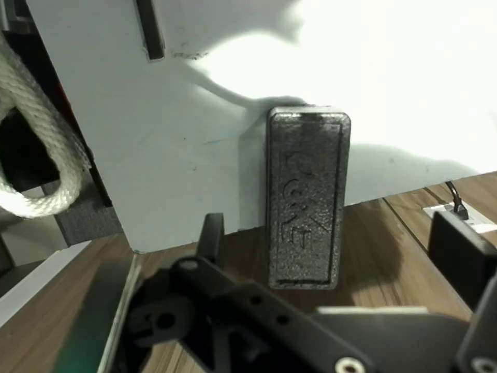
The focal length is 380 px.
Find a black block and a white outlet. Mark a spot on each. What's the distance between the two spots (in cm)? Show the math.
Black block: at (310, 197), depth ≈ 24.2 cm
White outlet: at (482, 223), depth ≈ 70.9 cm
Offset in the image plane ≈ 38.7 cm
Depth offset = 70.9 - 24.2 = 46.7 cm
Straight-line distance = sqrt(offset in the image plane^2 + depth offset^2) = sqrt(38.7^2 + 46.7^2) = 60.7 cm
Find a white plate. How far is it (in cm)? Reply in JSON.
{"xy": [174, 166], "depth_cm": 27.7}
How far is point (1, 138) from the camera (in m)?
0.34
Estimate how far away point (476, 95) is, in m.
0.24
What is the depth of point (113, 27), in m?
0.25
